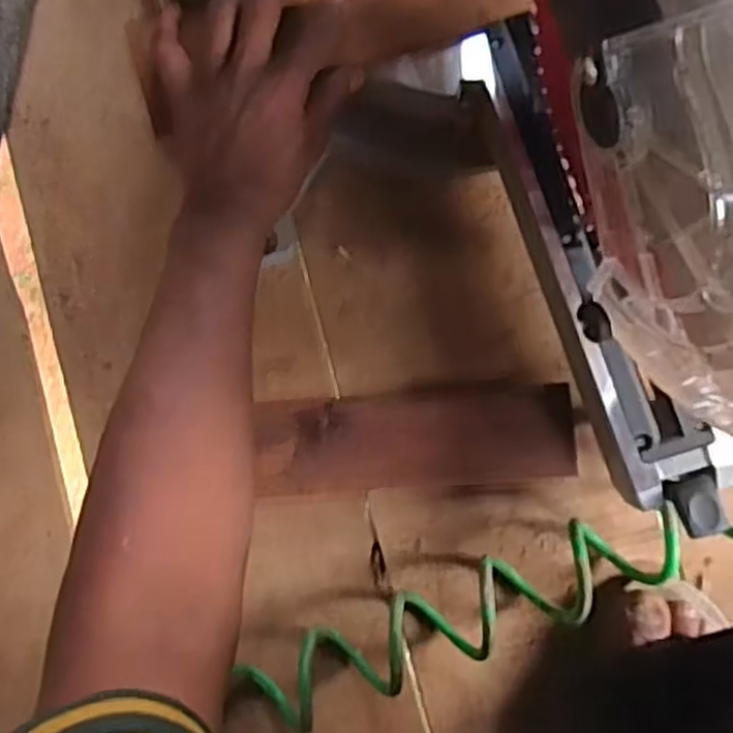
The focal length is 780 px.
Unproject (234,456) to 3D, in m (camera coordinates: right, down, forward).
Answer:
(-0.068, 0.043, 0.386)

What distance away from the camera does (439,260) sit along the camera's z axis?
563 mm

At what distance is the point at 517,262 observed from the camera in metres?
0.568

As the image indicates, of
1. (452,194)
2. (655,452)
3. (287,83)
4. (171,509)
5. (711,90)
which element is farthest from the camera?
(452,194)

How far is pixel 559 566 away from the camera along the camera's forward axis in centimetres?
57.1

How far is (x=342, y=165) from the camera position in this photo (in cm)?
54.5

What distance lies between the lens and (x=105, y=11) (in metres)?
0.539

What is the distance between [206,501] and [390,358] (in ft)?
0.745

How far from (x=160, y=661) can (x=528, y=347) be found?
13.42 inches

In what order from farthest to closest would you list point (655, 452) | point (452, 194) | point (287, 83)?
point (452, 194) → point (655, 452) → point (287, 83)

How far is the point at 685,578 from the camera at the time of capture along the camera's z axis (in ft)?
1.892

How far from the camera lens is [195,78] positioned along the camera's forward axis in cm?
44.4

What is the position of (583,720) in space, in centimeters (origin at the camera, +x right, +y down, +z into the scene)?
(14.0, 23.5, 57.0)

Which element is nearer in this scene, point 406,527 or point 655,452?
point 655,452

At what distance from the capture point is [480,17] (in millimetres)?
490

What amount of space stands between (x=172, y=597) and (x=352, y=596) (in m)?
0.243

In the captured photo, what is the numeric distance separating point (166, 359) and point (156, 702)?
16.8cm

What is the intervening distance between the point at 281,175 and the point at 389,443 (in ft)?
0.689

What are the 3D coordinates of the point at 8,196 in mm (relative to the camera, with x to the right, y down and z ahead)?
(-267, -127, 538)

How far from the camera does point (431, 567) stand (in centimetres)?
56.5

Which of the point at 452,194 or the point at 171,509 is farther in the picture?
the point at 452,194

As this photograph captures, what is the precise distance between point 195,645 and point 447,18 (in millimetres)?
391

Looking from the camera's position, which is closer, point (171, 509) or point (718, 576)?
point (171, 509)
